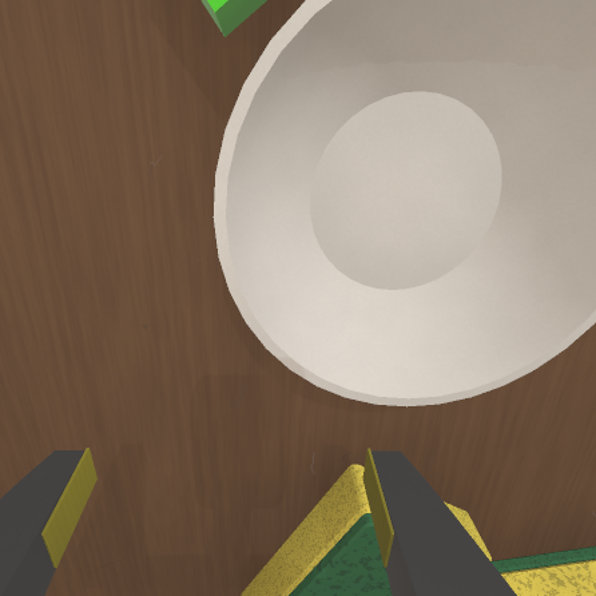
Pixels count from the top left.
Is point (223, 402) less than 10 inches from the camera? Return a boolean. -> True
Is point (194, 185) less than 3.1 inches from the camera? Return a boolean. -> False
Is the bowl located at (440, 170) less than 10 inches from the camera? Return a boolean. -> True
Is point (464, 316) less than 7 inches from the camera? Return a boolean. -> True
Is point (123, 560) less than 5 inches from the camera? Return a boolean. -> False
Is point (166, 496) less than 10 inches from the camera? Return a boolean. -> True
